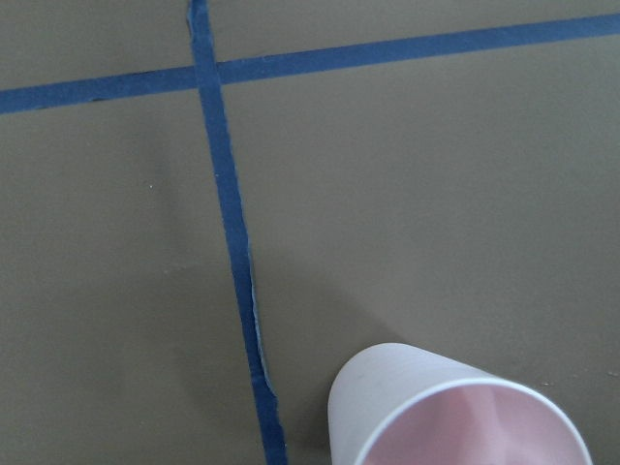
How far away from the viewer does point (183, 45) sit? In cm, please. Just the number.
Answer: 19.5
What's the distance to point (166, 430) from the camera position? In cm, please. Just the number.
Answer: 19.6
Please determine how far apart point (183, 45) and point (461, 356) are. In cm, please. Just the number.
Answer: 18.9
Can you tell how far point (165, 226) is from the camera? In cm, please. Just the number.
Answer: 19.5
